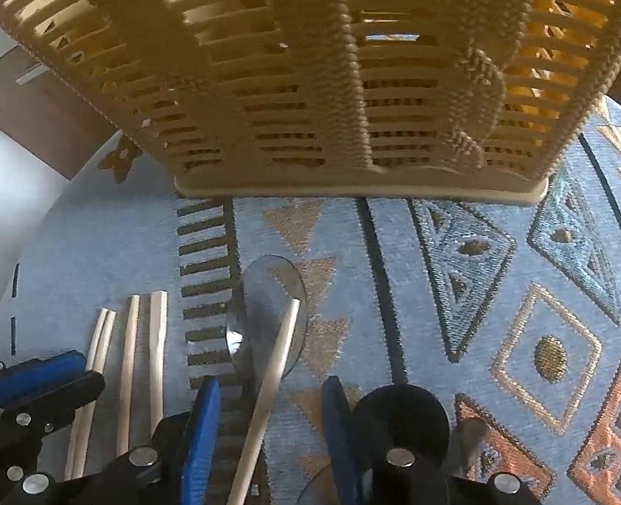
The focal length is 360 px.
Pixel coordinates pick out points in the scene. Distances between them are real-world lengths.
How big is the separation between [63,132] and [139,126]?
1.324ft

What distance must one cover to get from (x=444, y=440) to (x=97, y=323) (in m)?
0.178

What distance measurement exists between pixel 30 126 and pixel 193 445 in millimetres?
518

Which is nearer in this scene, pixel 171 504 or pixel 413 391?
pixel 171 504

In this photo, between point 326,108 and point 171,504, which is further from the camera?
point 326,108

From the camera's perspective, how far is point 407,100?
104 millimetres

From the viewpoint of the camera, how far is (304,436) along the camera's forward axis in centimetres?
13.4

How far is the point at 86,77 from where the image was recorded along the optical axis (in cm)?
9.4

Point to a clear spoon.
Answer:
(267, 302)

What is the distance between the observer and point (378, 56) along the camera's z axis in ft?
0.285

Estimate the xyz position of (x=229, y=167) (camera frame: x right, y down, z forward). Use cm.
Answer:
(-3.5, -3.8, 15.5)

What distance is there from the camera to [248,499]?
12.8 centimetres

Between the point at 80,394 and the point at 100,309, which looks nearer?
the point at 80,394

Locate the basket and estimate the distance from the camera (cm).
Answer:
(333,65), 9.2 cm

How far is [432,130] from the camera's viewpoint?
0.379 feet

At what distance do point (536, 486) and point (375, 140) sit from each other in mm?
155

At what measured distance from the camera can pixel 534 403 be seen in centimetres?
12.1

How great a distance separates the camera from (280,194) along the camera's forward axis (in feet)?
0.560

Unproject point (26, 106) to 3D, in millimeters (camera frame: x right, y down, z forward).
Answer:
(-349, -205, 330)
